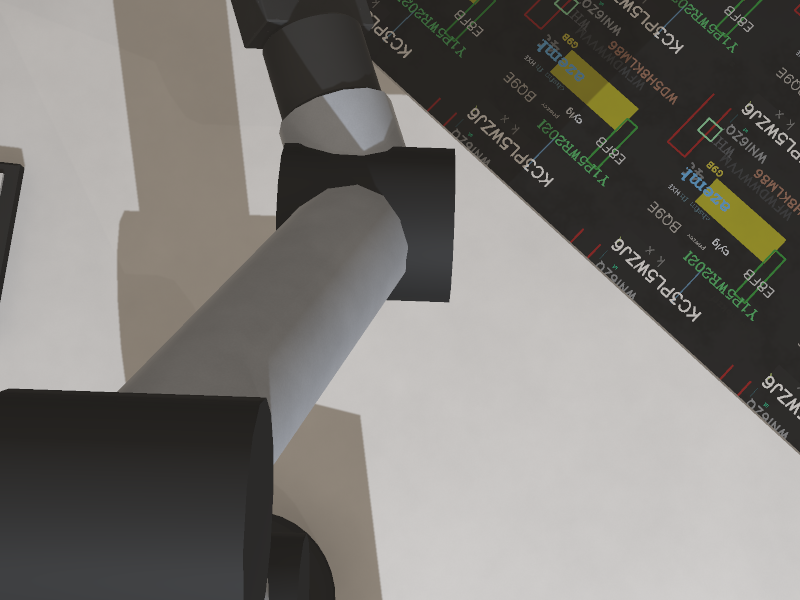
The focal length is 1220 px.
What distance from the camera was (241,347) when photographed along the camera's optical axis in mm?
508

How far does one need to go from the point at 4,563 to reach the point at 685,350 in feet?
1.865

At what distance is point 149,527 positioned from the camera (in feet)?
1.349

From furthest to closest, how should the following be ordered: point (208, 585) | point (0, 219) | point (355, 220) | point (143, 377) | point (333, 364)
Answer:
point (0, 219) > point (355, 220) > point (333, 364) > point (143, 377) > point (208, 585)

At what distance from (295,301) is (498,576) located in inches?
14.23

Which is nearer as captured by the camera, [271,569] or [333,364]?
[333,364]

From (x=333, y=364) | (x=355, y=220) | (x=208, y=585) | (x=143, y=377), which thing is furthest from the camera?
(x=355, y=220)

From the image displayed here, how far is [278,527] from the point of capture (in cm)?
81.0

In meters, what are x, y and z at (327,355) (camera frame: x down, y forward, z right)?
(0.025, 0.556, -0.033)

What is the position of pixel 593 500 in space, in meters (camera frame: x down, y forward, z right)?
(0.139, 0.848, 0.134)

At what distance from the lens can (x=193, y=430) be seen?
428mm

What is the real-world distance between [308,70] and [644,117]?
1103 mm

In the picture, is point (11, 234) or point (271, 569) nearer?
point (271, 569)

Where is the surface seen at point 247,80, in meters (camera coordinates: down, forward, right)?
(-0.163, 0.906, -0.113)

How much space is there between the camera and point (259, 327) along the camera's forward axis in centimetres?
52.5

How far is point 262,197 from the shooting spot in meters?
0.889

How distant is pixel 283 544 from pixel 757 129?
1.260 m

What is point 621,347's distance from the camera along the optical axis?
0.868m

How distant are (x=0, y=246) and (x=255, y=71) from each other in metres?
0.224

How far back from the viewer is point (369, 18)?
2.479ft

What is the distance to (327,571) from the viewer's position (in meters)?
0.808

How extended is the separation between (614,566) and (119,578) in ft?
1.633

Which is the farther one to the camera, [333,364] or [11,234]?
[11,234]
